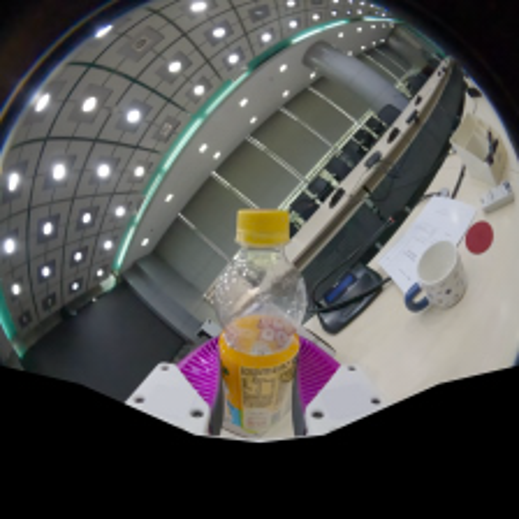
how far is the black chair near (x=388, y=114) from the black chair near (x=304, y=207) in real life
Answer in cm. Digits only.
284.1

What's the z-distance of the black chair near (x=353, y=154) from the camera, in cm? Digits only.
422.7

